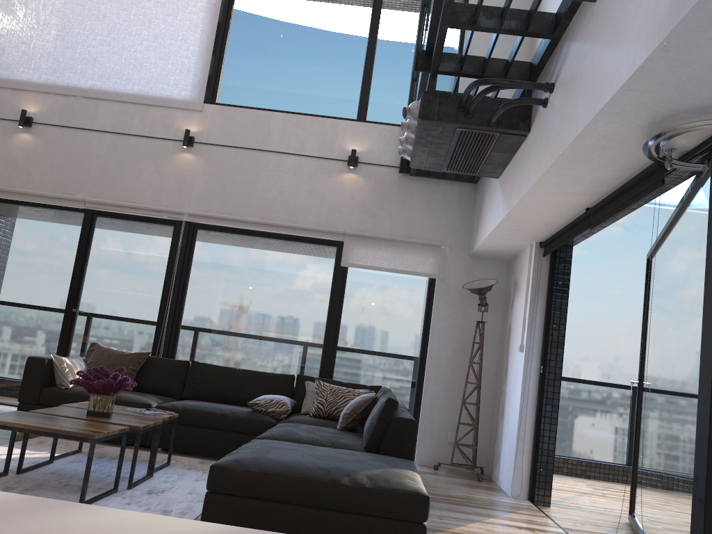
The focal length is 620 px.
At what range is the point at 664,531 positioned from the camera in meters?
3.24

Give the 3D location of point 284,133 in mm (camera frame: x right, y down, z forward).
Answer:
(-732, -1471, 6329)

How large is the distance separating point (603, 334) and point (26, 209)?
130ft

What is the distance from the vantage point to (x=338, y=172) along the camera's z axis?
6254 millimetres

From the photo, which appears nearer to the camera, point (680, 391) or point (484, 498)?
point (680, 391)

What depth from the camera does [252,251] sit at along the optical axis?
246 inches

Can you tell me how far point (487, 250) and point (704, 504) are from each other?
11.6 feet

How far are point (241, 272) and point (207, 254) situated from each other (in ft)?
1.30

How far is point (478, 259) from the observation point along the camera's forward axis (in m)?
6.09

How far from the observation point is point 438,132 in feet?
13.6

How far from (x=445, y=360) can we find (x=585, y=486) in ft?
6.34

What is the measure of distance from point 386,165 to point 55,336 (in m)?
3.73

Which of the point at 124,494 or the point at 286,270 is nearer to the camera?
the point at 124,494

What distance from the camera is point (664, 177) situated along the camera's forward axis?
3.22m

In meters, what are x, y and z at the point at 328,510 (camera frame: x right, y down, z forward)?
(-0.12, 1.03, 2.73)

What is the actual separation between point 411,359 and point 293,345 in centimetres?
117

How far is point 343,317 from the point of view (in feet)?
20.1

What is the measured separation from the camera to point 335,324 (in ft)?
20.0

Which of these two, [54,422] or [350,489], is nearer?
[350,489]

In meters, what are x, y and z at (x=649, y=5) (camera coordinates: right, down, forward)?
(1.04, -0.96, 2.18)

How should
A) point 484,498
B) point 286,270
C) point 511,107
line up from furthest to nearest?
point 286,270 > point 484,498 > point 511,107

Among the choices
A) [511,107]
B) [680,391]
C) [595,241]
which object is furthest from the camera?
[595,241]

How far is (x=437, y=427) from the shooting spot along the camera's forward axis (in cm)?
587
